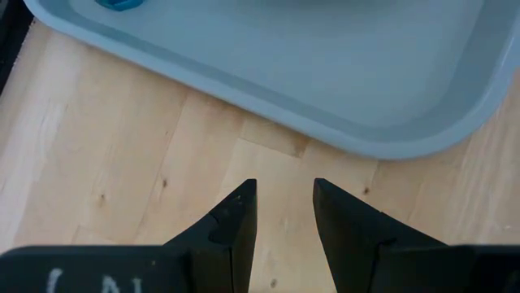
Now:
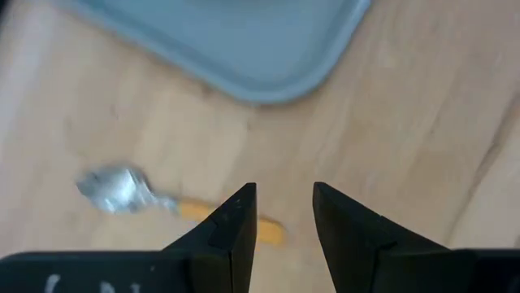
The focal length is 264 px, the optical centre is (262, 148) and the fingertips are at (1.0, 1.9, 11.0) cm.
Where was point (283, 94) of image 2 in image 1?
[410, 149]
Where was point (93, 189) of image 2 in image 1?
out of view
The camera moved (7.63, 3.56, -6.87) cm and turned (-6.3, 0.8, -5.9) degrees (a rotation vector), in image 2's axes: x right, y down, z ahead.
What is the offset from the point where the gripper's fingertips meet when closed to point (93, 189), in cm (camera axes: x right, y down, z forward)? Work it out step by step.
In image 1: out of view, so can't triangulate
Estimated depth ~ 26.3 cm
Right of the camera ~ -17.1 cm
Down from the camera ~ 4.1 cm
Offset = (right, down, depth) - fingertips = (-17.1, 4.1, 26.3) - (1.0, 1.9, 11.0) = (-18.1, 2.2, 15.3) cm
Between the fingers? no
